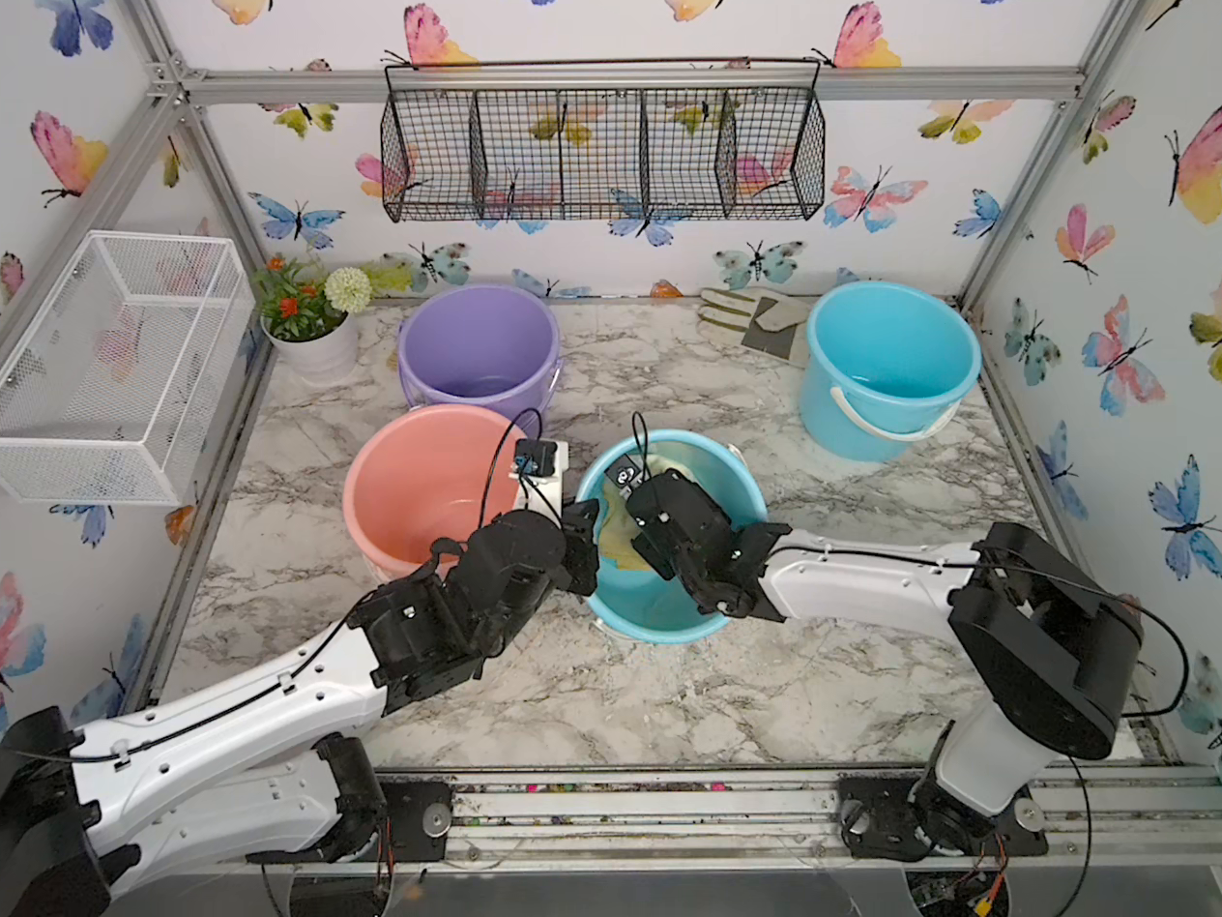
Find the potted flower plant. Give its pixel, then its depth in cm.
(306, 317), 102.0 cm
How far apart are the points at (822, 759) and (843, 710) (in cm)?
6.1
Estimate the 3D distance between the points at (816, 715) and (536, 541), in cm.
48.0
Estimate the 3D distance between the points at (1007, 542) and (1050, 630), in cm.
6.3
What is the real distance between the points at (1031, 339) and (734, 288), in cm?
45.8
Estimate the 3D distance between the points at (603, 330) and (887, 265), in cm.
48.8
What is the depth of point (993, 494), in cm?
100.6
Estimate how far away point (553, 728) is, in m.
0.818
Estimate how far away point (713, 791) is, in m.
0.784
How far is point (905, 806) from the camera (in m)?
0.755
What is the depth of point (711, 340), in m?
1.181
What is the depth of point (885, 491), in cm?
100.7
